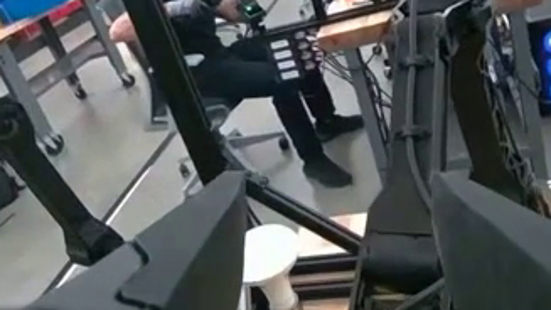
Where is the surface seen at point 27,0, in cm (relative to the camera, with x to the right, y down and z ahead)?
(-187.7, -117.3, 410.9)

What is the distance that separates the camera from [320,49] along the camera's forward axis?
197.5 cm

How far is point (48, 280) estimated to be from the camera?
2748mm

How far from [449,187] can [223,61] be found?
2.340m

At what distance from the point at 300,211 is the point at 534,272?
2.181 ft

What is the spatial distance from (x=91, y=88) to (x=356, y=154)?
11.204ft

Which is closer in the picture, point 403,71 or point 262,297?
point 403,71

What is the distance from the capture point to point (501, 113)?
572 mm

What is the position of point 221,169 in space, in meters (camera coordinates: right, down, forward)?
(-0.070, 0.017, 0.731)

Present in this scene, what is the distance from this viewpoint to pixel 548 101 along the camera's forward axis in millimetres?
2451

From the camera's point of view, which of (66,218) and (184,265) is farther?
(66,218)

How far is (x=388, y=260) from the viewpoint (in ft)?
1.331

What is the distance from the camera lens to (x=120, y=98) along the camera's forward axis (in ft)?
15.679

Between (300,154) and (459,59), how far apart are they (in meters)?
2.048

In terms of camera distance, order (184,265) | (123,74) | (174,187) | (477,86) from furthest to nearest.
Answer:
1. (123,74)
2. (174,187)
3. (477,86)
4. (184,265)

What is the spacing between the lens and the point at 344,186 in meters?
2.531

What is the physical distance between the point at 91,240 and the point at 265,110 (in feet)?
8.207

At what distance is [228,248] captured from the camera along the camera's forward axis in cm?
9.2

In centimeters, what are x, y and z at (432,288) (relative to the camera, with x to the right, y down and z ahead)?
(10.8, 9.1, 38.3)

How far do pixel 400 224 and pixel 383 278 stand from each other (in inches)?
1.63

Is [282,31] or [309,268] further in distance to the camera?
[282,31]

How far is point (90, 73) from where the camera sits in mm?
5656

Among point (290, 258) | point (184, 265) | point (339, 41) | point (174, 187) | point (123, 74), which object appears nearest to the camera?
point (184, 265)
